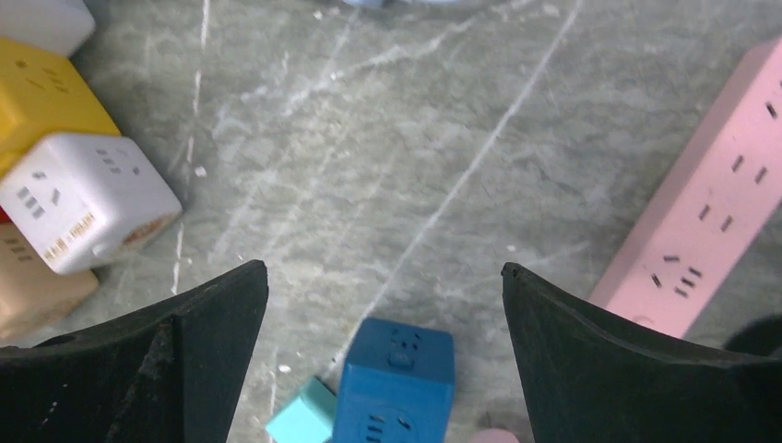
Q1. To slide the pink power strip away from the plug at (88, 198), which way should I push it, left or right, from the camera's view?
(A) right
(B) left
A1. A

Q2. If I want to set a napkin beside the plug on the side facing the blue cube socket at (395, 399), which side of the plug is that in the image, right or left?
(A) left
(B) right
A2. B

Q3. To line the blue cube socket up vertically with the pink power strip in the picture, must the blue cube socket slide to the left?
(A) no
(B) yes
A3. A

